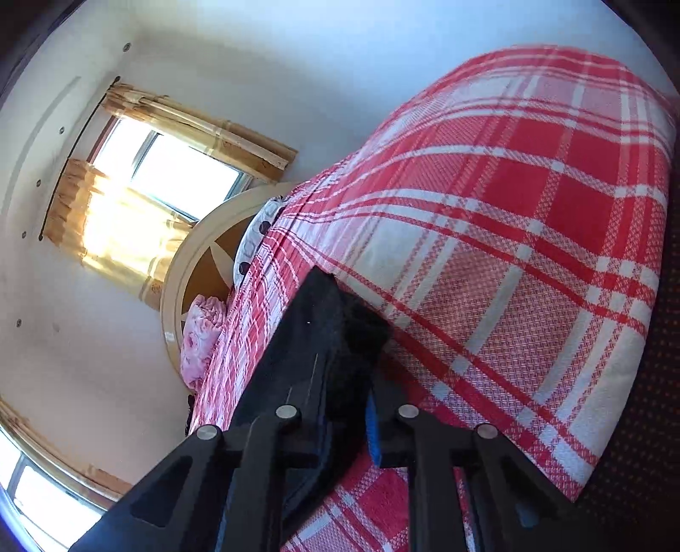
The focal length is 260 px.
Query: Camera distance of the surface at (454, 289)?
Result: ~5.0 inches
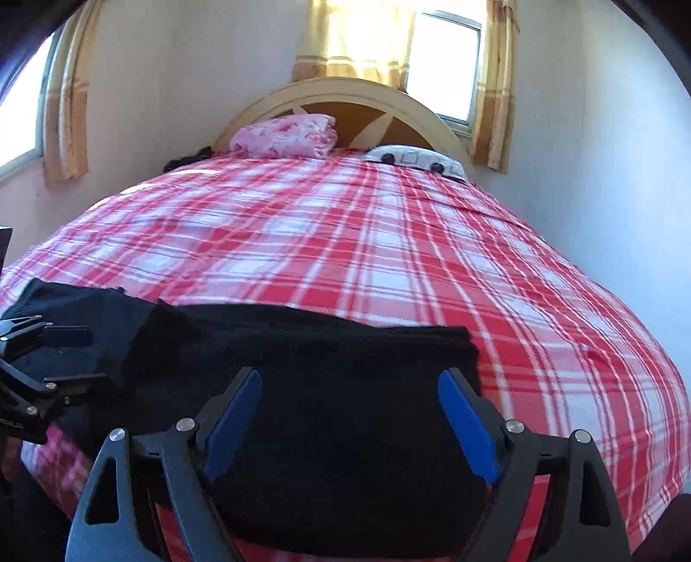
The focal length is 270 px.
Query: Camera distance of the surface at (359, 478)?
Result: ~4.6 inches
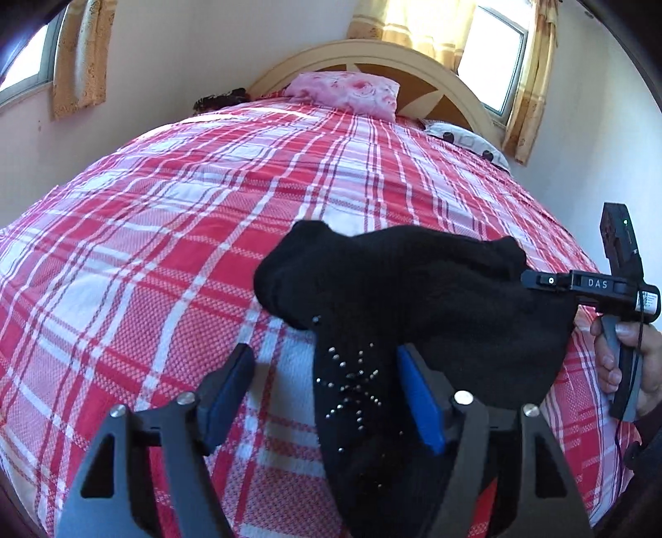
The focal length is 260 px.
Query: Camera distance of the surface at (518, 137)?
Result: ~48.1 inches
